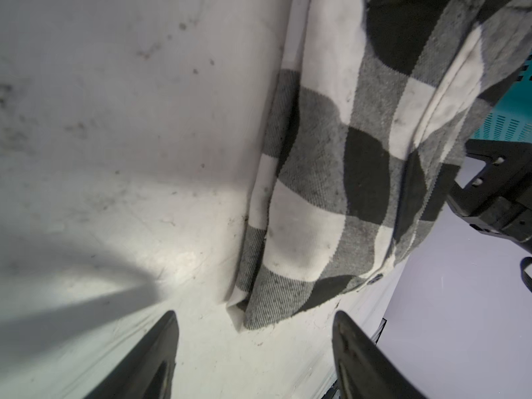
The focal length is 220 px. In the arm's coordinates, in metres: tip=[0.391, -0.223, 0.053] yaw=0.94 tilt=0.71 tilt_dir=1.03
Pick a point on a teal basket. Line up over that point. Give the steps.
Teal basket: pixel (520, 119)
Going straight down, the gripper lands at: (211, 276)
Offset right in the image ≈ 0.380 m
Offset up in the image ≈ 0.058 m
Image right, in the arm's axes = (cos(yaw), sin(yaw)) = (cos(0.94), sin(0.94)) = (0.590, 0.808)
Image up, in the arm's axes = (-sin(yaw), cos(yaw)) = (-0.808, 0.590)
Move = offset right * image right + offset up * image up = 0.380 * (0.590, 0.808) + 0.058 * (-0.808, 0.590) = (0.177, 0.341) m
Target = tip + move = (0.391, -0.223) + (0.177, 0.341) = (0.568, 0.118) m
Distance to move = sqrt(0.177^2 + 0.341^2) = 0.384 m
Already lined up (within 0.02 m)? 0.384 >= 0.02, so no
